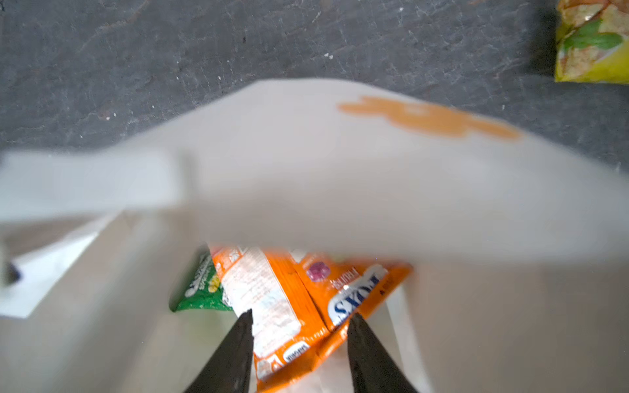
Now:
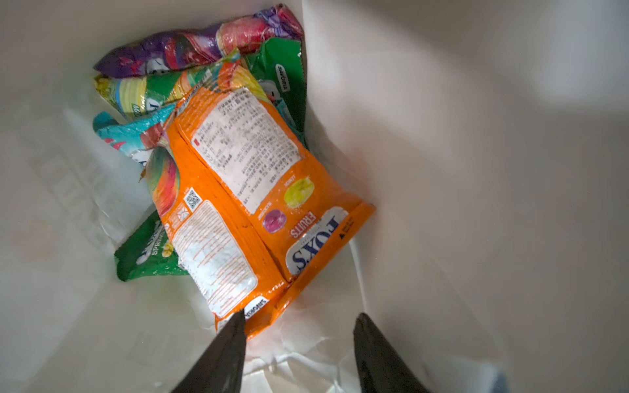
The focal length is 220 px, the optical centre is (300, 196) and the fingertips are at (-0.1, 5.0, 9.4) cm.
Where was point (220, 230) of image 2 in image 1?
[267, 275]
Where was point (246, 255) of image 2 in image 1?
[290, 300]
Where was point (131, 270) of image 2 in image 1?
[180, 301]
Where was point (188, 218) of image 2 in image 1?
[238, 260]
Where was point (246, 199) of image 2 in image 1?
[293, 249]
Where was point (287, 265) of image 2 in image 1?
[329, 314]
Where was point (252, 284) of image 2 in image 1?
[295, 329]
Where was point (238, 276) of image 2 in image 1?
[282, 320]
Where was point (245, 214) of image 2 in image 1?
[290, 262]
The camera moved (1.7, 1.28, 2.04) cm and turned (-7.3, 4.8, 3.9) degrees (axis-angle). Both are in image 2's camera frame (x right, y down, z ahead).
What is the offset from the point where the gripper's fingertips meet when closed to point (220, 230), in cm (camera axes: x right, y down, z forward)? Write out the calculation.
Match in image 1: (267, 275)
Lens distortion: small
Without the rotation = (267, 275) rotated by (7.3, -4.8, -3.9) degrees = (254, 248)
Shift in x = 254 − 220 = 34 px
Pixels from centre = 254 − 300 = -46 px
Depth = (focal length × move right − pixels from centre × move ahead) ÷ shift = (220 × 1.7 − (-46) × 2.04) ÷ 34 = (374 − (-93.84)) ÷ 34 = 467.84 ÷ 34 = 13.8 cm
Right of the camera = (x − centre x) × depth ÷ focal length = (220 − 300) × 13.8 ÷ 220 = -5.0 cm
Down from the camera = (y − centre y) × depth ÷ focal length = (230 − 196) × 13.8 ÷ 220 = 2.1 cm
Offset = (right, down, depth) − fingertips = (-5.0, 2.1, 13.8) − (-0.1, 5.0, 9.4) = (-4.9, -2.9, 4.4) cm
Between the fingers? no
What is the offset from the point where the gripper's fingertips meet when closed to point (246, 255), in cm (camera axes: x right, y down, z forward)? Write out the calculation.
Match in image 1: (290, 300)
Lens distortion: small
Without the rotation = (290, 300) rotated by (7.3, -4.8, -3.9) degrees = (278, 269)
Shift in x = 278 − 246 = 32 px
Pixels from centre = 278 − 300 = -22 px
Depth = (focal length × move right − pixels from centre × move ahead) ÷ shift = (220 × 1.7 − (-22) × 2.04) ÷ 32 = (374 − (-44.88)) ÷ 32 = 418.88 ÷ 32 = 13.1 cm
Right of the camera ≈ -3.2 cm
Down from the camera ≈ 3.3 cm
Offset = (right, down, depth) − fingertips = (-3.2, 3.3, 13.1) − (-0.1, 5.0, 9.4) = (-3.1, -1.7, 3.7) cm
Between the fingers? no
